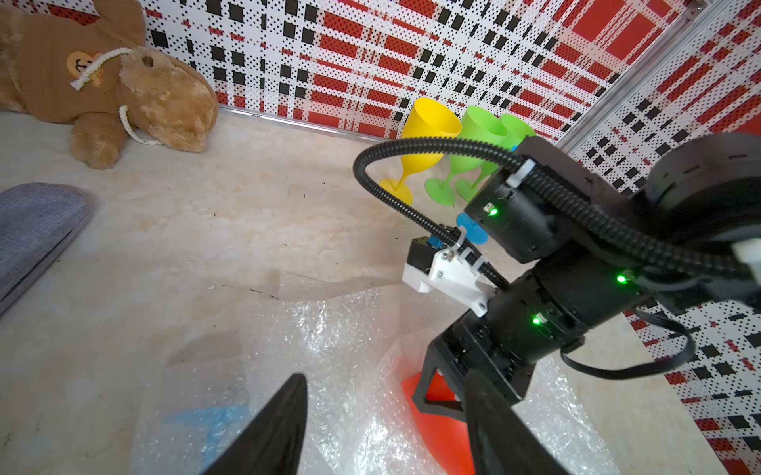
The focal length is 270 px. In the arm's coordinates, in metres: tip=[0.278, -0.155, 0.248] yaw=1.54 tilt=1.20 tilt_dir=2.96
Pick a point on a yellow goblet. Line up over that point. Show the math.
Yellow goblet: pixel (442, 119)
Spot straight below the gripper: (297, 443)
Error right in the picture ≈ 0.132 m
Error up in the picture ≈ 0.396 m
Picture right, in the arm's axes = (cos(yaw), sin(yaw)) = (cos(1.54), sin(1.54)) = (0.031, 1.000)
Picture up, in the arm's axes = (-sin(yaw), cos(yaw)) = (-1.000, 0.031)
Move = error right * picture right + error up * picture up = 0.132 * (0.031, 1.000) + 0.396 * (-1.000, 0.031) = (-0.392, 0.144) m
Goal = tip + move = (0.278, -0.155) + (-0.392, 0.144) = (-0.114, -0.011) m
Distance to move = sqrt((-0.392)^2 + 0.144^2) = 0.418 m
Lined up to begin with (within 0.02 m)? 0.418 >= 0.02, so no
